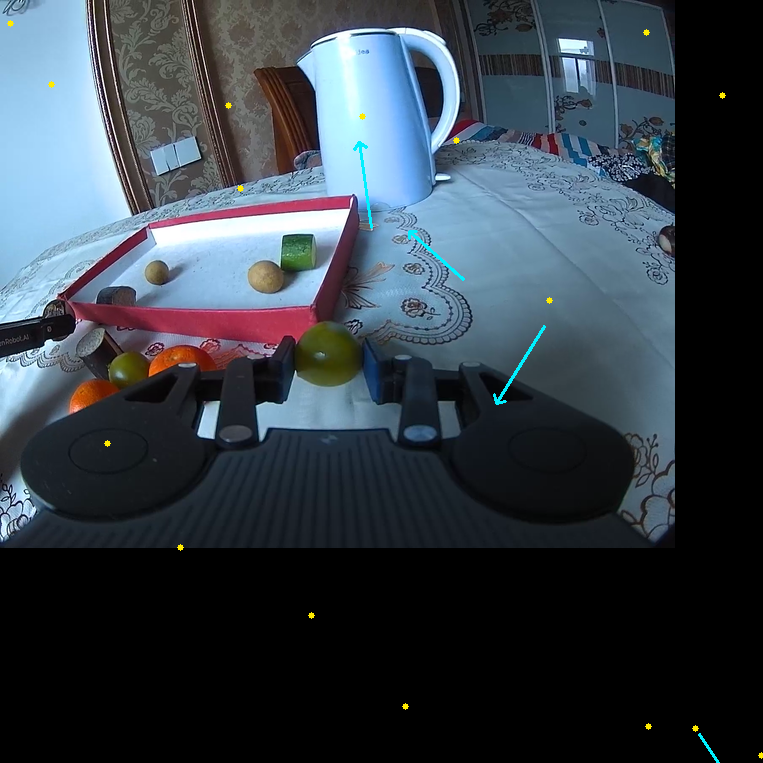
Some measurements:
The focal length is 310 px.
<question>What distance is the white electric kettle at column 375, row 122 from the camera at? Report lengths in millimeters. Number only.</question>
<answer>347</answer>
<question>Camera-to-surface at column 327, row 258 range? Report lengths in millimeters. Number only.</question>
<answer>292</answer>
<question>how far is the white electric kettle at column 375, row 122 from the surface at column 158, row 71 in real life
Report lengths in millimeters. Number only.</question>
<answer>935</answer>
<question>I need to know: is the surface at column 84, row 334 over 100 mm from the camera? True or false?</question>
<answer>True</answer>
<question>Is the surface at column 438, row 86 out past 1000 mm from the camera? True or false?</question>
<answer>True</answer>
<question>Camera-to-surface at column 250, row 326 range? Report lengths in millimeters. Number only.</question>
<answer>199</answer>
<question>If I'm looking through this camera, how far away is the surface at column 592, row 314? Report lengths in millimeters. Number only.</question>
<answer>160</answer>
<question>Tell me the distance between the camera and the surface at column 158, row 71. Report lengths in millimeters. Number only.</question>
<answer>813</answer>
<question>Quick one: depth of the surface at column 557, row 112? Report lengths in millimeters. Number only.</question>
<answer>2320</answer>
